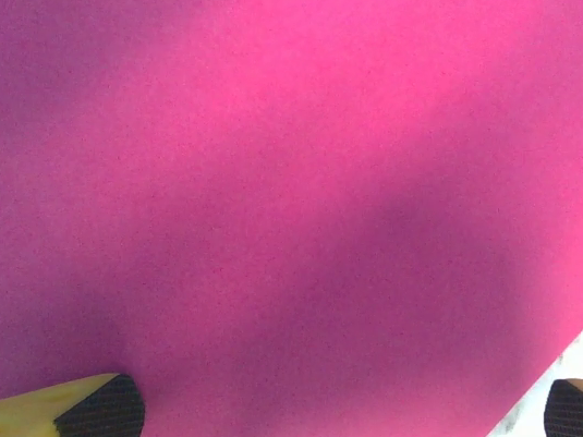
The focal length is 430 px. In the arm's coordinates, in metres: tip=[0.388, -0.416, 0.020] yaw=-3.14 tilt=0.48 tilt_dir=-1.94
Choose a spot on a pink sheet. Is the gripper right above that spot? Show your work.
Pink sheet: pixel (330, 210)
Going straight down, the gripper lands at: (336, 390)
Error right in the image ≈ -0.002 m
Error up in the image ≈ 0.041 m
Image right, in the arm's axes = (cos(yaw), sin(yaw)) = (cos(-3.14), sin(-3.14)) = (-1.000, -0.002)
Image up, in the arm's axes = (-sin(yaw), cos(yaw)) = (0.002, -1.000)
Move = error right × image right + error up × image up = -0.002 × (-1.000, -0.002) + 0.041 × (0.002, -1.000) = (0.002, -0.041) m
New position = tip + move = (0.388, -0.416) + (0.002, -0.041) = (0.390, -0.457) m
Distance to move = √(0.002² + (-0.041)²) = 0.041 m
Lined up (within 0.02 m)? 0.041 ≥ 0.02, so no
